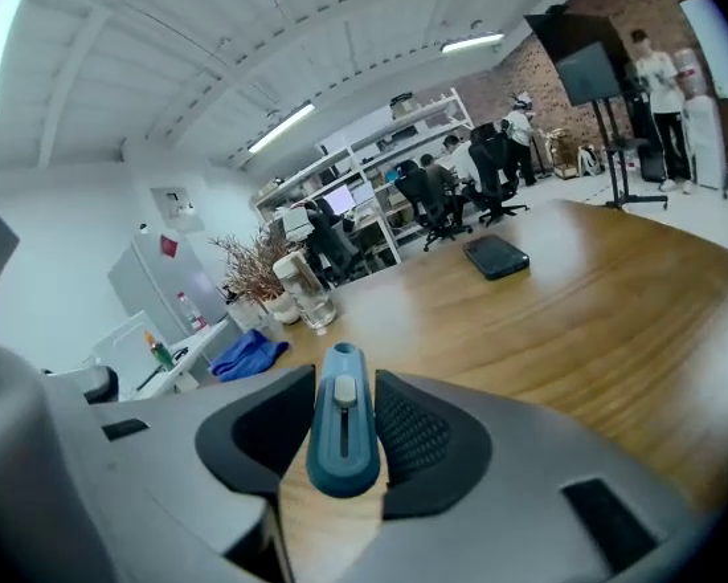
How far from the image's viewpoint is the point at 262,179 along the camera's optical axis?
328.9 cm

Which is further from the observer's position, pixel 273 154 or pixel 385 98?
pixel 273 154

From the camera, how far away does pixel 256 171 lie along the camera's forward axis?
307.9 cm

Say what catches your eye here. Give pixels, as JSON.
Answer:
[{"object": "blue utility knife", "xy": [343, 444]}]

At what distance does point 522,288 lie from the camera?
227 mm

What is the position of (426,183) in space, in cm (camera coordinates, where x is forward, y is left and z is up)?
(188.7, -67.8, 112.2)

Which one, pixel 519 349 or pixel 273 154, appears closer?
pixel 519 349

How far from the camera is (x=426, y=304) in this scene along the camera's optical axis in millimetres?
309

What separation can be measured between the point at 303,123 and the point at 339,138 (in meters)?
0.721

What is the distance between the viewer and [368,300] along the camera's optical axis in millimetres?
415

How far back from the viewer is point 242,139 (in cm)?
231.7

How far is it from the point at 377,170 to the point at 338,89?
146.3 cm

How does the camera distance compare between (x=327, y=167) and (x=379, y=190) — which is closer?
(x=379, y=190)

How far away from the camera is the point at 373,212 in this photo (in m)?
2.246

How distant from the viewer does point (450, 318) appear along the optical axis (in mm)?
255

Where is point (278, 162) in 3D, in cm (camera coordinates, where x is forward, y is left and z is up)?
(308.2, 158.4, 239.8)

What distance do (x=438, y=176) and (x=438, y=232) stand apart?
69.3 cm

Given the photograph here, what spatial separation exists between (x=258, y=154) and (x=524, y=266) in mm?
4142
